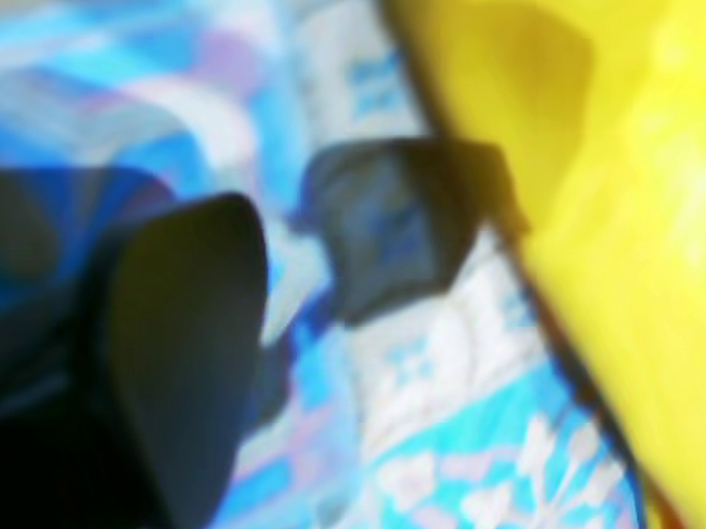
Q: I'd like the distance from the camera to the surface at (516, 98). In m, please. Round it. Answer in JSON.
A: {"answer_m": 0.15}
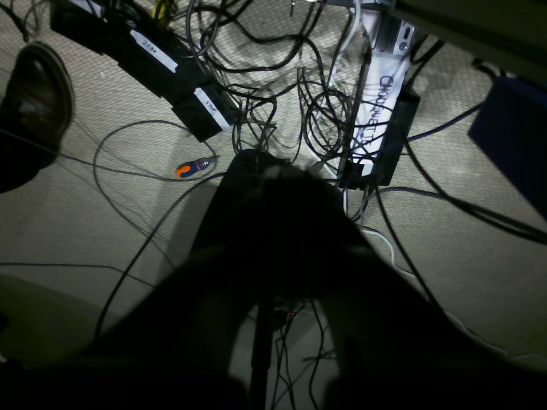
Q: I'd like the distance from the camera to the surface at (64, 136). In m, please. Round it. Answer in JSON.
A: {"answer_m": 0.77}
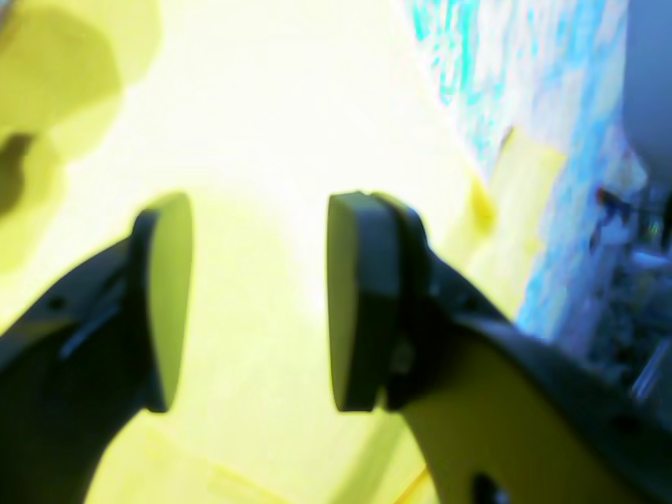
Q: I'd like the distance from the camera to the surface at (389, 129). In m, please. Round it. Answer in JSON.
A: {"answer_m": 0.33}
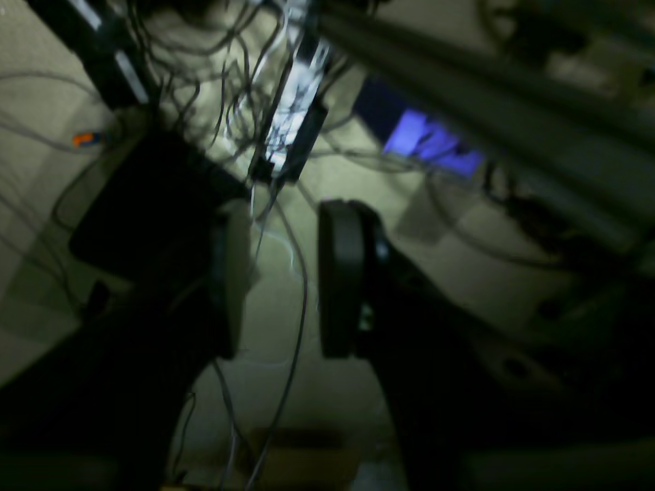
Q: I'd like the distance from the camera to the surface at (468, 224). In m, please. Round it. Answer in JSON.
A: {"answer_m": 0.47}
